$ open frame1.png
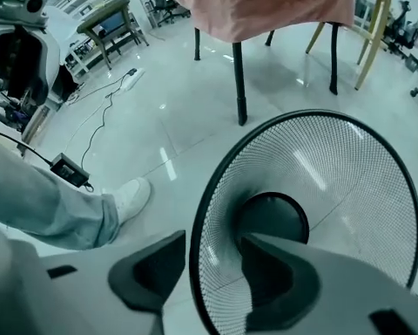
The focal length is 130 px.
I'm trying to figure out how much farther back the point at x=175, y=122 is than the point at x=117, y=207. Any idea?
Looks like 176 millimetres.
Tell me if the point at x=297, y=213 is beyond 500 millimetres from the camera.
no
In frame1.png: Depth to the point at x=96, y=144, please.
The point at x=96, y=144 sits about 600 millimetres away.
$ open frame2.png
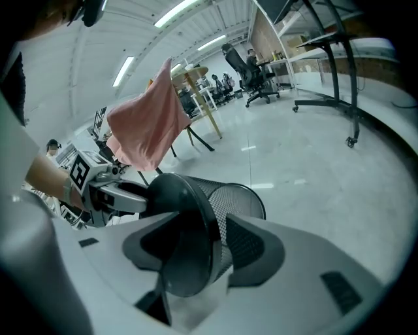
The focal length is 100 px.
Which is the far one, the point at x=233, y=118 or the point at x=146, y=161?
Farther: the point at x=233, y=118
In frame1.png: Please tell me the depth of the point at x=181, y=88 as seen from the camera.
The depth is 602 millimetres.
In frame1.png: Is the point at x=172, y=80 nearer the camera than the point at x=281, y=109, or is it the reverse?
Pretty sure it's the point at x=281, y=109.
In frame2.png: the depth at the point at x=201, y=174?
The point at x=201, y=174 sits about 690 millimetres away.
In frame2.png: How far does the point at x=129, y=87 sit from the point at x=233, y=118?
3776 millimetres
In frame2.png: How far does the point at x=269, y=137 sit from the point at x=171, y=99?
roughly 739 millimetres
